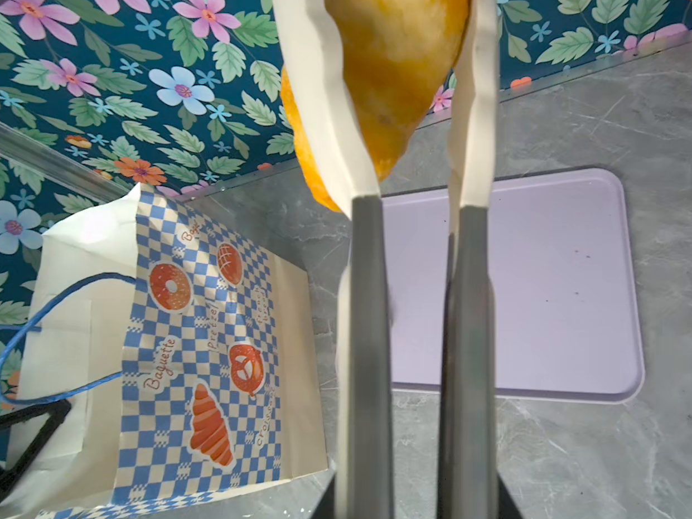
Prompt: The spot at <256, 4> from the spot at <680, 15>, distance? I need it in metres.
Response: 0.563 metres

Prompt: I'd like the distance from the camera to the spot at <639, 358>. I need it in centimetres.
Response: 35.3 centimetres

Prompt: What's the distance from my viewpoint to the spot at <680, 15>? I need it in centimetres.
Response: 43.8 centimetres

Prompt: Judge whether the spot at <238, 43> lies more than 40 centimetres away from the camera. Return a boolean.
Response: True

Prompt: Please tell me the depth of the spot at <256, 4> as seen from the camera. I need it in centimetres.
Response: 51.9 centimetres

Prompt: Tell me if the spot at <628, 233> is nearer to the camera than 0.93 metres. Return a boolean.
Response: True

